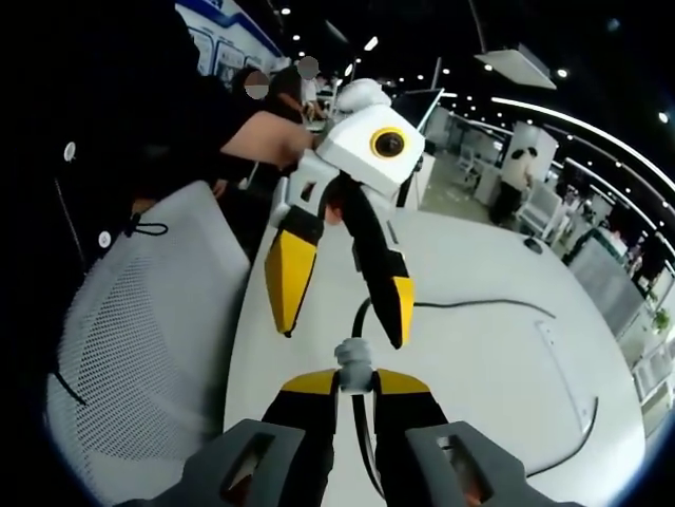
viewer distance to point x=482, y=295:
403 millimetres.
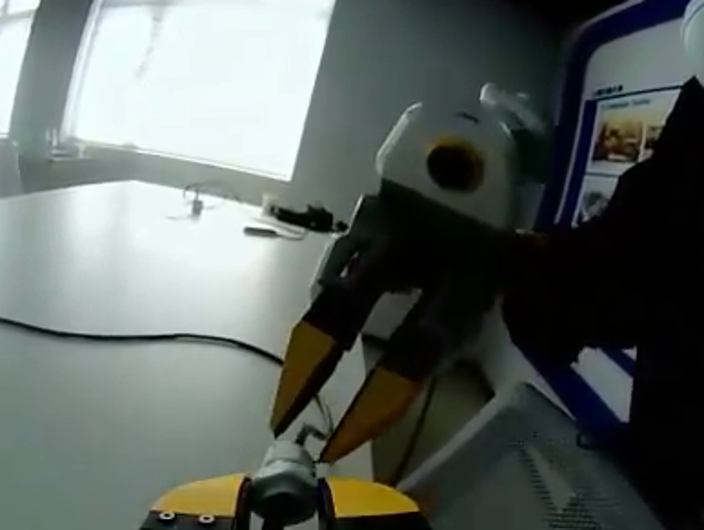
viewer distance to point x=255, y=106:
2184 millimetres.
